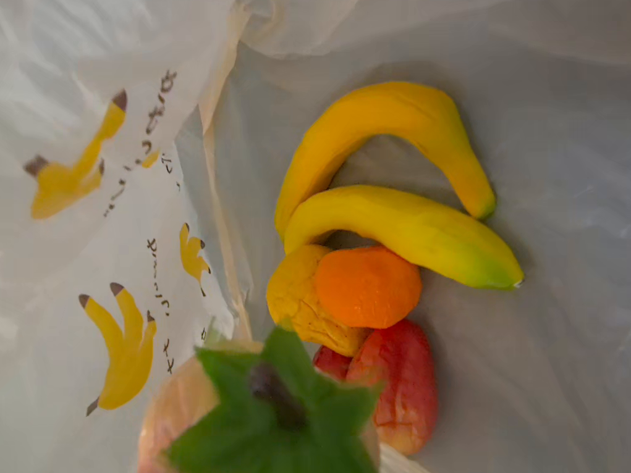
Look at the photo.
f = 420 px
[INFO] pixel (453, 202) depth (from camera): 24.7 centimetres.
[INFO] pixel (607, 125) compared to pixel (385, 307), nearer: Pixel (607, 125).
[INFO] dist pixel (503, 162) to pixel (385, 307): 9.2 centimetres.
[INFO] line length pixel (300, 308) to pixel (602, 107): 17.9 centimetres.
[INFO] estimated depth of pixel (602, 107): 18.6 centimetres.
